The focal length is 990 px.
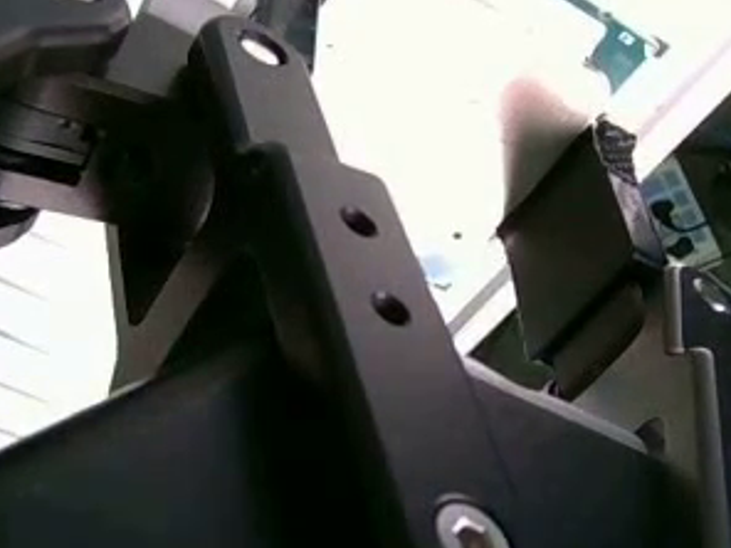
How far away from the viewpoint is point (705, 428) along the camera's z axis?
99mm

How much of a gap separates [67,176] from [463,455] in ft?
0.200

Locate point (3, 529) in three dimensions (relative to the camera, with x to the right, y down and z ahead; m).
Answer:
(-0.023, 0.016, 0.061)

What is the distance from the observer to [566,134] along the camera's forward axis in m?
0.165

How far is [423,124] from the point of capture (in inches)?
6.27

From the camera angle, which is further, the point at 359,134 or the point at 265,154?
the point at 359,134

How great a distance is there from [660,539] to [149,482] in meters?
0.049

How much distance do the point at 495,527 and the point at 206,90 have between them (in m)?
0.059

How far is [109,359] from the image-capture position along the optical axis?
55.5 cm

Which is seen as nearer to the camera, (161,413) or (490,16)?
(161,413)

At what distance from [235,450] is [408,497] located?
0.015 meters

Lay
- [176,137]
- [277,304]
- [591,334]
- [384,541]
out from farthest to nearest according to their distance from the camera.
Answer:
[591,334], [176,137], [277,304], [384,541]

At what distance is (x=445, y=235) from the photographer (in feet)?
0.561

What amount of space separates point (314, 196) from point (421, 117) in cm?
7.1

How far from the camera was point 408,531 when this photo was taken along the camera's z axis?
0.067 m

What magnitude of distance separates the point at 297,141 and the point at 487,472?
0.138 feet

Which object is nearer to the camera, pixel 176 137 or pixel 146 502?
pixel 146 502

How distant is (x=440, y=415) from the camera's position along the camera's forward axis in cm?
7.8

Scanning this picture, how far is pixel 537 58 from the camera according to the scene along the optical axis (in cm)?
15.8

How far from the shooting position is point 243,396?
0.080 meters

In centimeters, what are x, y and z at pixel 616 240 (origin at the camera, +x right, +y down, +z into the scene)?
(3.7, -0.5, 14.5)

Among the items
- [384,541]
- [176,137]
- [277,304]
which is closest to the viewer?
[384,541]

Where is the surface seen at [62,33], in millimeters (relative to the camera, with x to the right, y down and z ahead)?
(-31, -25, 100)
